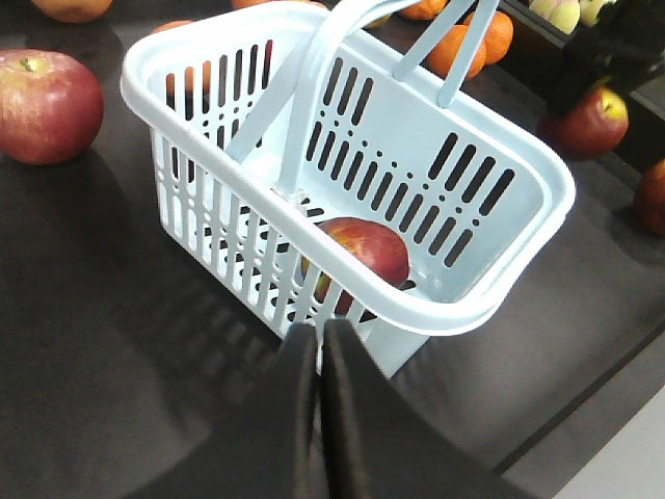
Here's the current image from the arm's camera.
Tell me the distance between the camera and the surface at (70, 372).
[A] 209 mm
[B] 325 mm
[B]

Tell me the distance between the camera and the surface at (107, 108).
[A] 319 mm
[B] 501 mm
[B]

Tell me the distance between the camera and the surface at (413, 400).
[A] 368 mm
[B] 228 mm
[A]

